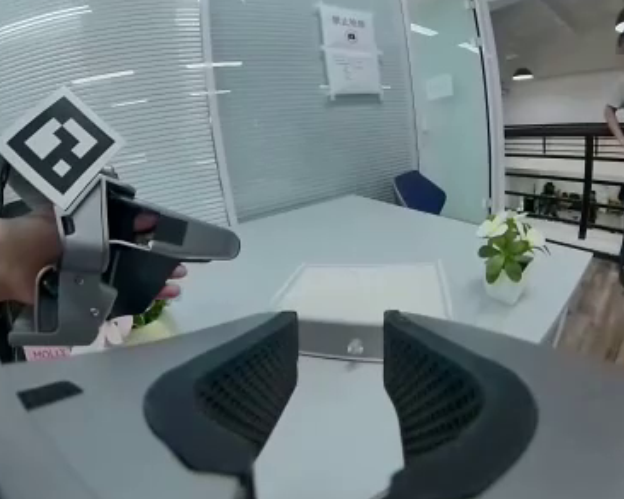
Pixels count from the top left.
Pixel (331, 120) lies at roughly 111 centimeters from the camera.
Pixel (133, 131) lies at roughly 80 centimeters from the camera.
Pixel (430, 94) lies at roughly 143 centimeters from the camera.
